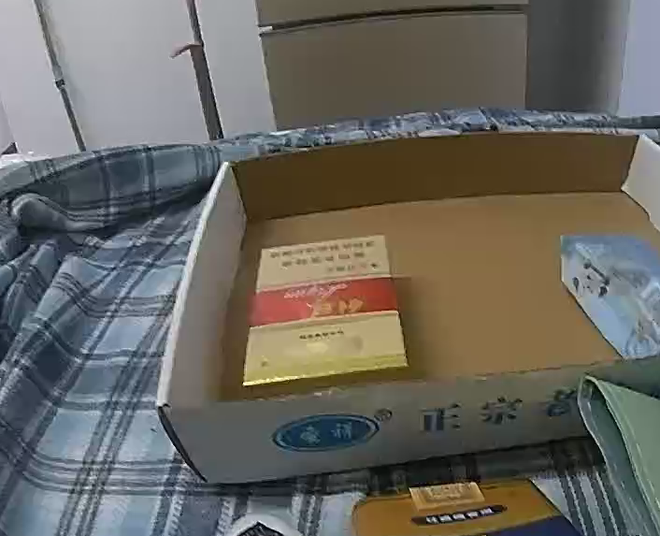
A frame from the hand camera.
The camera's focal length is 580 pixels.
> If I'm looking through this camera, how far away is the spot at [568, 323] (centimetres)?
22.9 cm
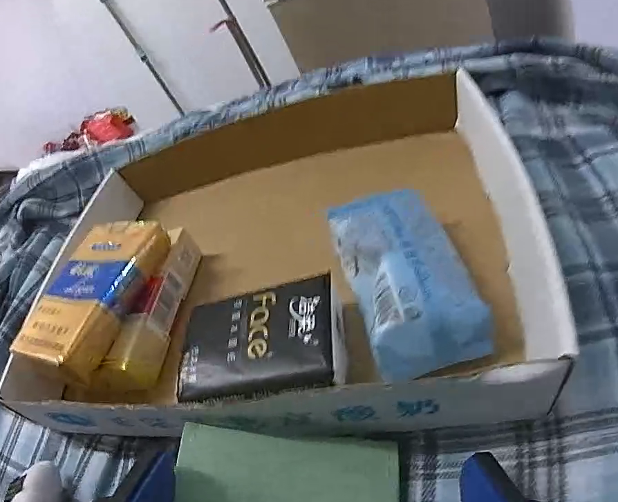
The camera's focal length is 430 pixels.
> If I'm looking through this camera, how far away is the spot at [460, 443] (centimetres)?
12.2 cm
